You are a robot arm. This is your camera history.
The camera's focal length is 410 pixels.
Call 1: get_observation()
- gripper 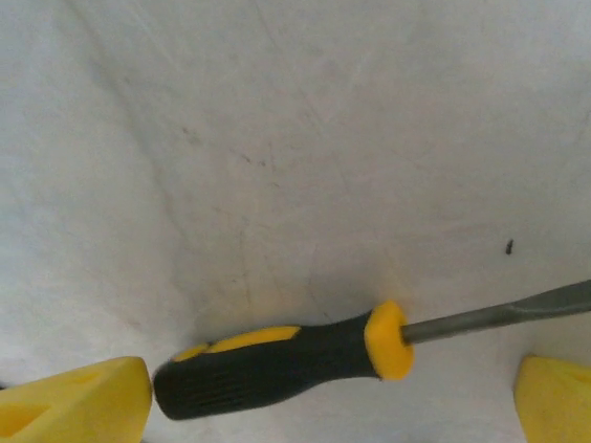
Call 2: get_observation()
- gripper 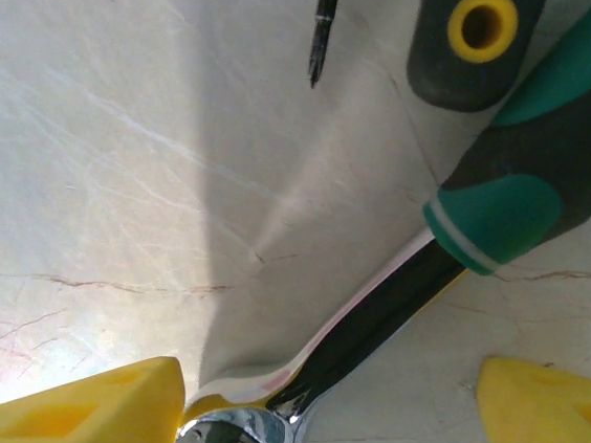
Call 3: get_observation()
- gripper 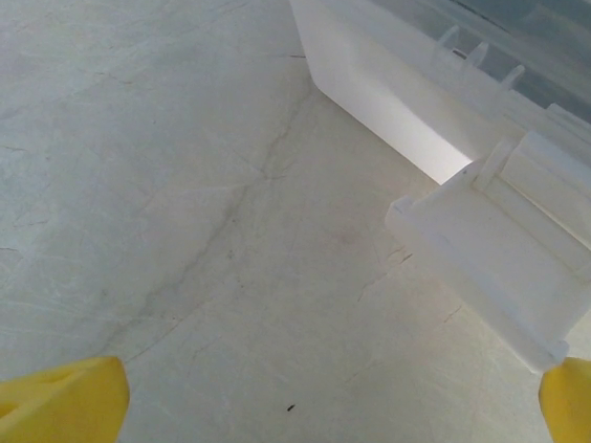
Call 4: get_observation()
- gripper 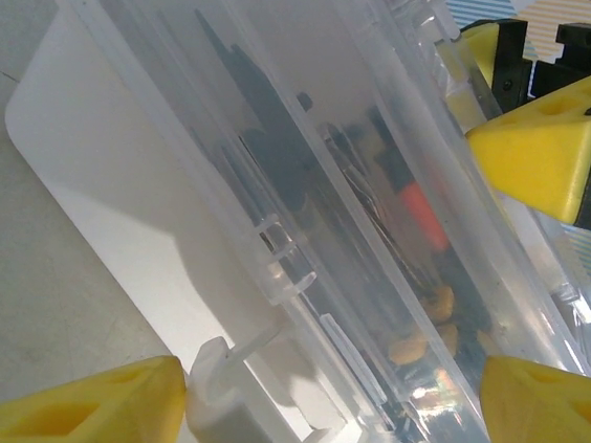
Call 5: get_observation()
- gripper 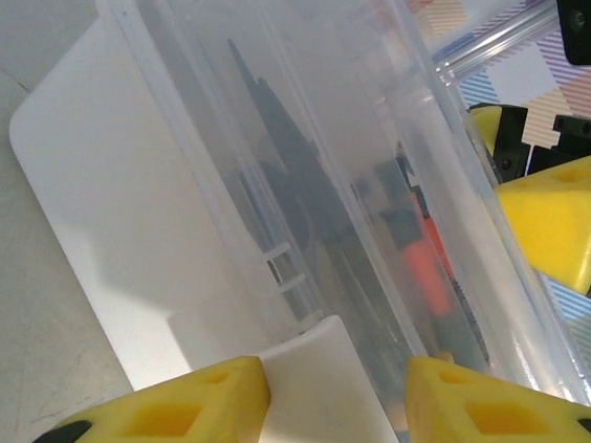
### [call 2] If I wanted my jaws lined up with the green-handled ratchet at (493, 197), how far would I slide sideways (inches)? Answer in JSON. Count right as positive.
{"right_in": 0.9}

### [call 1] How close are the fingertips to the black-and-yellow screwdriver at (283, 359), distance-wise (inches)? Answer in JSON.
{"estimate_in": 0.5}

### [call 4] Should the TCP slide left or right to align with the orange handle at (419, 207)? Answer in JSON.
{"estimate": "right"}

